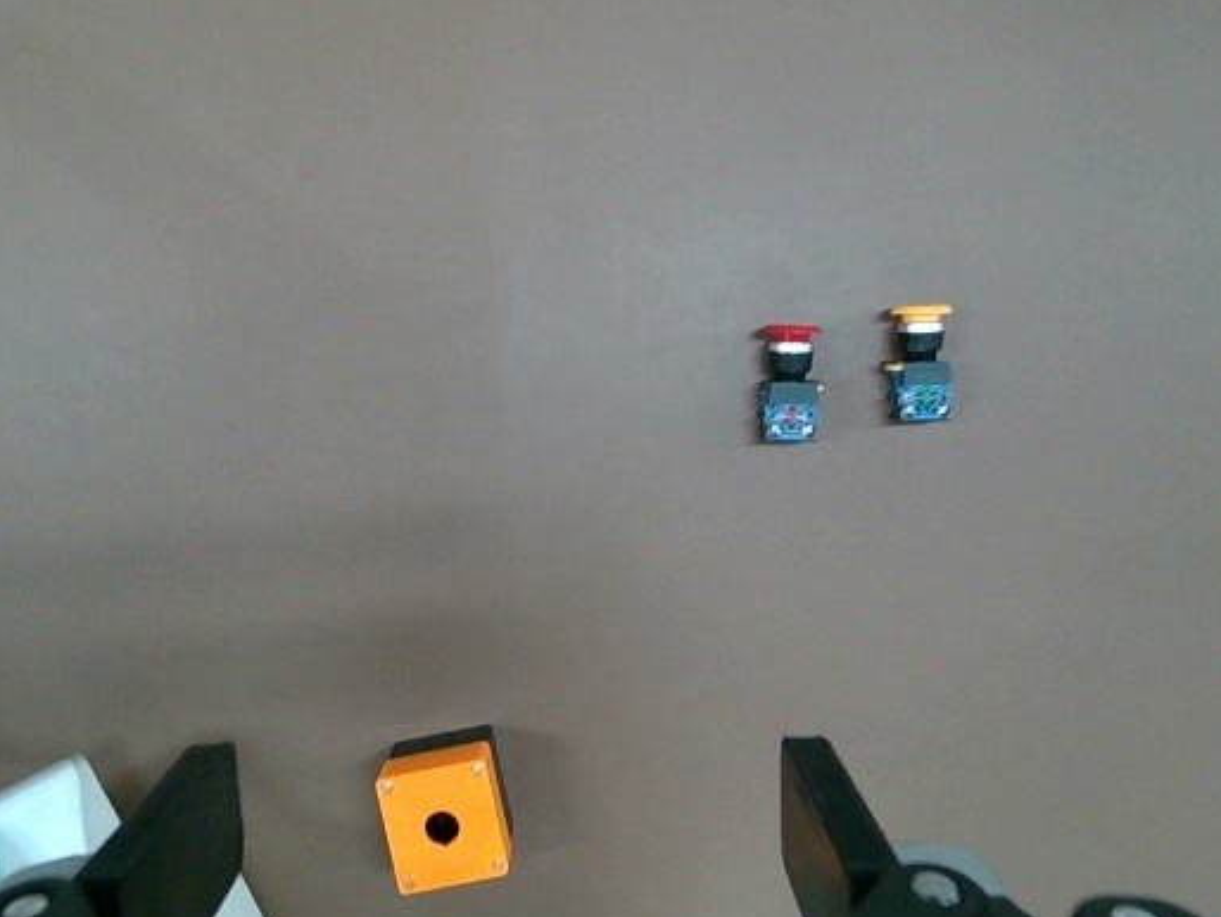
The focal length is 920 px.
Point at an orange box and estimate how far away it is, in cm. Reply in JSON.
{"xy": [440, 792], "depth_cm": 58.2}
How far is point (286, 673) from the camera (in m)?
0.64
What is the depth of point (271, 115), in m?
0.62
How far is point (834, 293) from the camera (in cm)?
62.5
